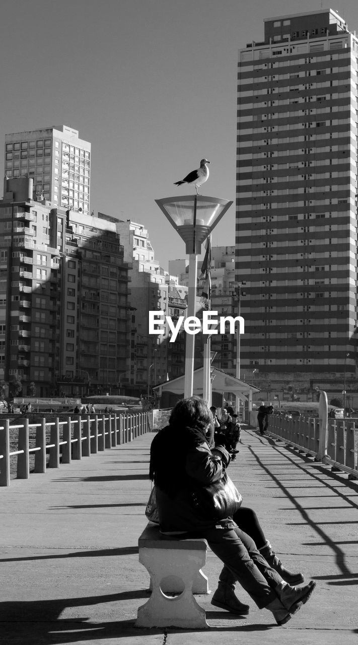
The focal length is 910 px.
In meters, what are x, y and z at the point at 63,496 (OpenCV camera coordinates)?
(-1.68, 2.52, 13.20)

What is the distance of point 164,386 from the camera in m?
48.0

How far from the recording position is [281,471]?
63.0ft

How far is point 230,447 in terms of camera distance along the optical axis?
1466 centimetres

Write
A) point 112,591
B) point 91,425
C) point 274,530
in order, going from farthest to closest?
point 91,425 > point 274,530 > point 112,591

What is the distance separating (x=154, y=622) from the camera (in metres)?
5.32

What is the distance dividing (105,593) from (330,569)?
6.87 feet

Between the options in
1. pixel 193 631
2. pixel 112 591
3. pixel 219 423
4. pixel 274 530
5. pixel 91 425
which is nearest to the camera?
pixel 193 631

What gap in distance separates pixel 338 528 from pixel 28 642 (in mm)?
5875

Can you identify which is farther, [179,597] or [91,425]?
[91,425]

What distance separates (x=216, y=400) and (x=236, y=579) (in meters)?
52.0

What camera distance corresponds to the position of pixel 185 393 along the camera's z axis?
582 inches

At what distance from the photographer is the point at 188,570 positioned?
5.45m

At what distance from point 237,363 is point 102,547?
215ft

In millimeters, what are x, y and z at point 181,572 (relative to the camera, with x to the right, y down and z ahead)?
(12, 1503, 5457)

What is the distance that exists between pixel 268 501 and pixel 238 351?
63297 millimetres

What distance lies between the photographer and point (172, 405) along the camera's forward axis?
52.9 metres

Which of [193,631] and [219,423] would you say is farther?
[219,423]

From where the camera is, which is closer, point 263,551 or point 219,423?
point 263,551

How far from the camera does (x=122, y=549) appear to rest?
8219 mm

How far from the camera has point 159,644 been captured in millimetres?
4895

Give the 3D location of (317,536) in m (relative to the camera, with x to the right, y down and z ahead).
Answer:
(1.43, 2.21, 9.37)

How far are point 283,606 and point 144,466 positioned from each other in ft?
49.2
